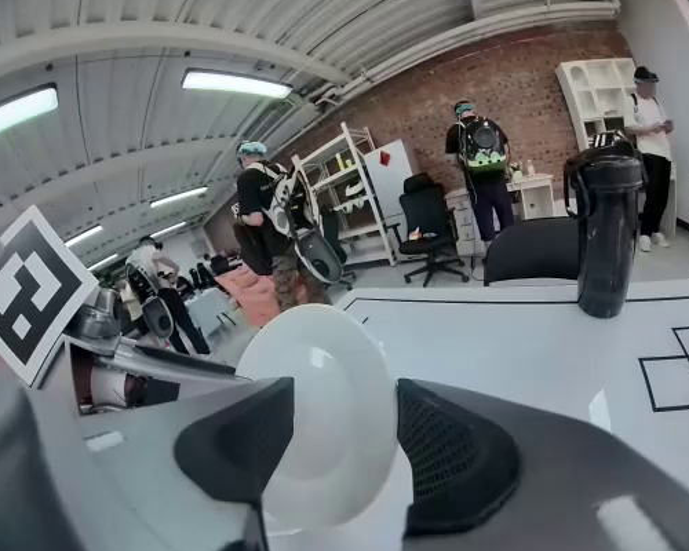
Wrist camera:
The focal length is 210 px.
Q: How far does the camera sit from the surface at column 374, row 152? Measure in feet.
A: 7.5
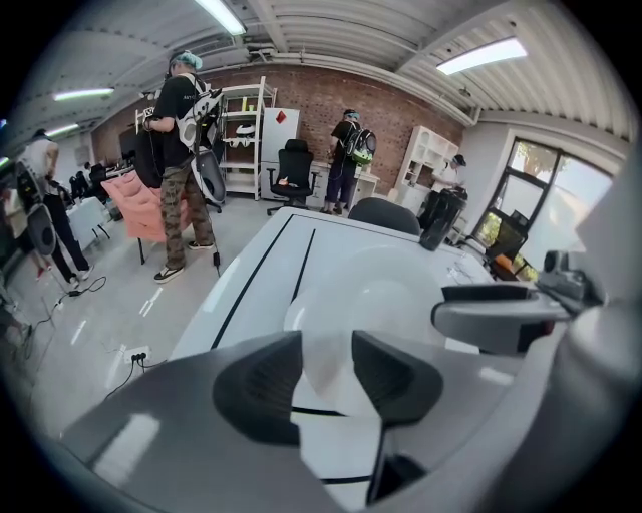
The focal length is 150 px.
Q: How far does the camera sit from the surface at column 391, row 125? Measure in feet.
A: 7.1
